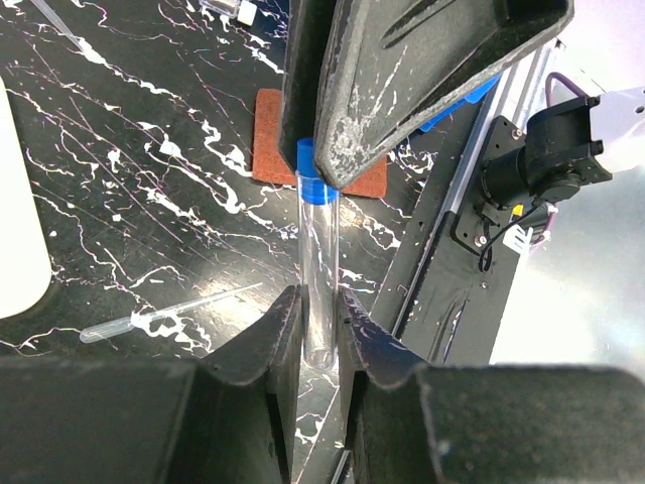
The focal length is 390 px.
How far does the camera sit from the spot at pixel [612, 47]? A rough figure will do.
That's 62 centimetres.
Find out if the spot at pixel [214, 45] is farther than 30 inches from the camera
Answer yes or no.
No
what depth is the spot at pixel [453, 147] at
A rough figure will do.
Around 50 centimetres.
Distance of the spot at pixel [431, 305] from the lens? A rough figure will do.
Looks like 44 centimetres.
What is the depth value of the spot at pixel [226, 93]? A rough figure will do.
Its depth is about 40 centimetres.
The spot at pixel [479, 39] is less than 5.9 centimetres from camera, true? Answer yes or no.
No
